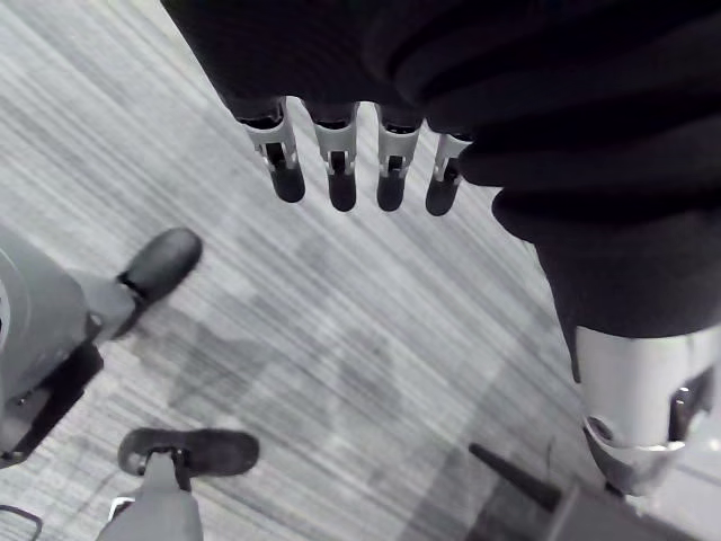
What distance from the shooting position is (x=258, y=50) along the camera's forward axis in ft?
0.229

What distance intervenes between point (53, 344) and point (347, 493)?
599mm

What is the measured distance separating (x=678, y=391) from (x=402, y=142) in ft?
0.405

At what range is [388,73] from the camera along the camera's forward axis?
6.8 cm

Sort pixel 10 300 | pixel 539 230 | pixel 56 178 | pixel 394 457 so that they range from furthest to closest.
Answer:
1. pixel 394 457
2. pixel 56 178
3. pixel 10 300
4. pixel 539 230

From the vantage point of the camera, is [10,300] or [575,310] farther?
[10,300]

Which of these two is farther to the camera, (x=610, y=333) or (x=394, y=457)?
(x=394, y=457)

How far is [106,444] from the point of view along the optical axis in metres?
0.527

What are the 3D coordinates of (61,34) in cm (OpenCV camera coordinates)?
(-49.0, -39.0, 53.1)

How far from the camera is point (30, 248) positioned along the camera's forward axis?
20.6cm

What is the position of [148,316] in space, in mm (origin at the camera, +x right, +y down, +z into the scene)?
(-361, 58, 556)

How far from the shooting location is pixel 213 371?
23.20 inches

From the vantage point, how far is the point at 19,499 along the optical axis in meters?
0.478

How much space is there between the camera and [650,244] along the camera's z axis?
2.43 inches

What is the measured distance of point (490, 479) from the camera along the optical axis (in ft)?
2.540

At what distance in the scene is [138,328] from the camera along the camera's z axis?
0.550 meters

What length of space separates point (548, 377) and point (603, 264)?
908 millimetres

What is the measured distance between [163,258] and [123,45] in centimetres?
36.2

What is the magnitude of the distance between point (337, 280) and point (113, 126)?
44.7 centimetres

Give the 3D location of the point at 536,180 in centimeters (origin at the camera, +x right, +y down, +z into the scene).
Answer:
(3.2, -1.9, 6.6)

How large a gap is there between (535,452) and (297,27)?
97.9 cm

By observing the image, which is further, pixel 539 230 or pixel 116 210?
pixel 116 210

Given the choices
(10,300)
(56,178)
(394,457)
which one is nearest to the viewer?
(10,300)
